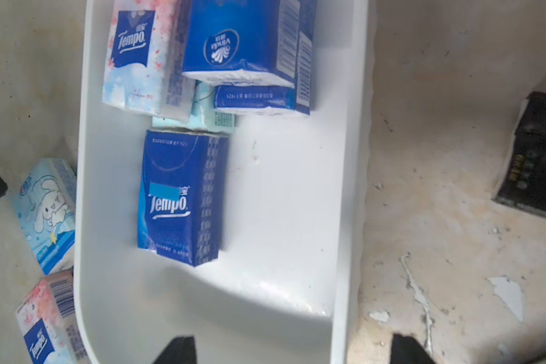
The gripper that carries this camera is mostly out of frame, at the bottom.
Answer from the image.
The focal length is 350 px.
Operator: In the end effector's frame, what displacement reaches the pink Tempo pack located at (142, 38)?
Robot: left 2.8 in, up 2.3 in, forward 4.9 in
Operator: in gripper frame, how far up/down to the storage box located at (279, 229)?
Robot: down 1.8 in
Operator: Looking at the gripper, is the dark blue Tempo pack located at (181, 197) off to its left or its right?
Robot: left
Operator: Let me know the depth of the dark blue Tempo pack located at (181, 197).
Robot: 8.3 in
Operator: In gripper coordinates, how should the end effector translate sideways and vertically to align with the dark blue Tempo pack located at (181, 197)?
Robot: left 2.3 in, down 1.0 in
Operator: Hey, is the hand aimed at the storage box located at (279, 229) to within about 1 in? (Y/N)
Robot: N
